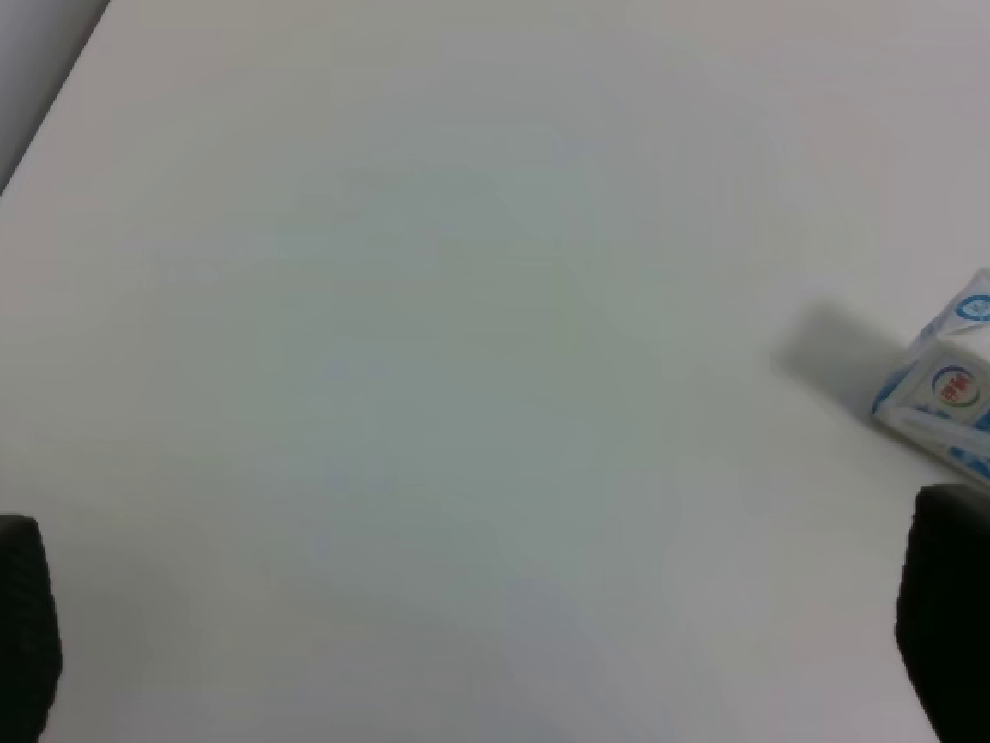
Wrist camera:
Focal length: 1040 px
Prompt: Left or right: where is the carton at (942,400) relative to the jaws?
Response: right

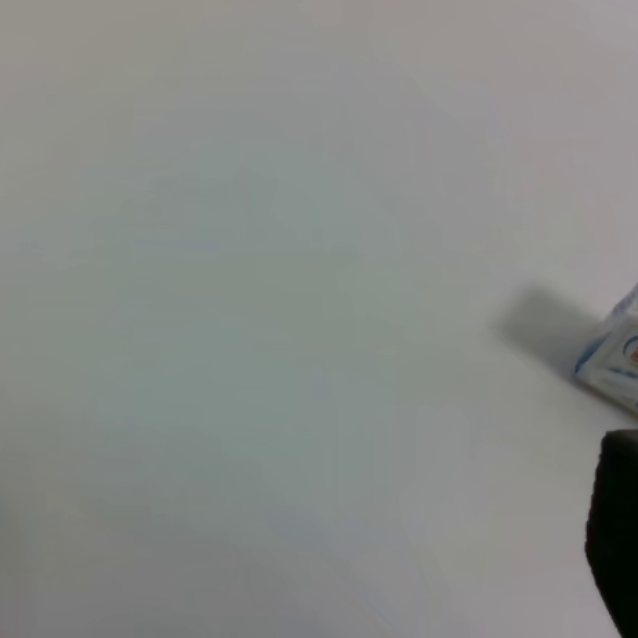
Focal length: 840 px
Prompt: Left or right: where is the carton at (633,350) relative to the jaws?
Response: right

